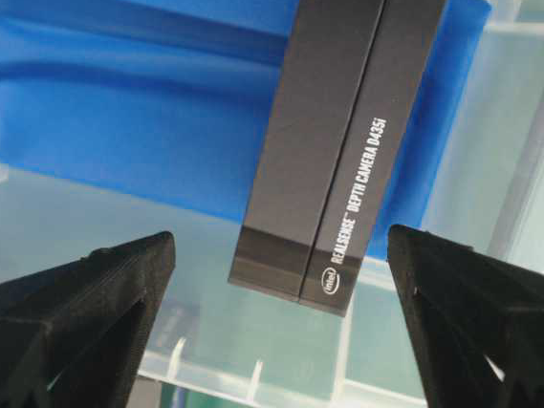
Q: camera distance: the spot at pixel (x=410, y=11) less than the spot at pixel (x=415, y=258)? Yes or no?
A: No.
